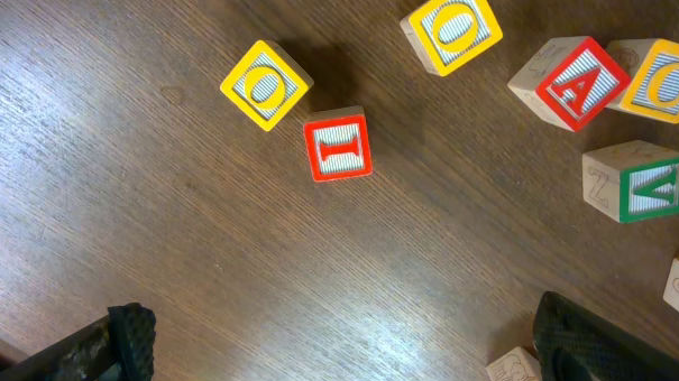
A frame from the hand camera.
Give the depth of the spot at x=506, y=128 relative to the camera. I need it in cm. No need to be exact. Close to 20 centimetres.
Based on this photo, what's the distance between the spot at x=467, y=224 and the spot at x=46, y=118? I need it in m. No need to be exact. It's about 0.25 metres.
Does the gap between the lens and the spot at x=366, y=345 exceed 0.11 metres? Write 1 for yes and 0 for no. 1
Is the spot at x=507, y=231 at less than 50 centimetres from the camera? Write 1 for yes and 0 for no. 1
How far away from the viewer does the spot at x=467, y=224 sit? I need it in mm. Roughly 220 millimetres from the viewpoint.
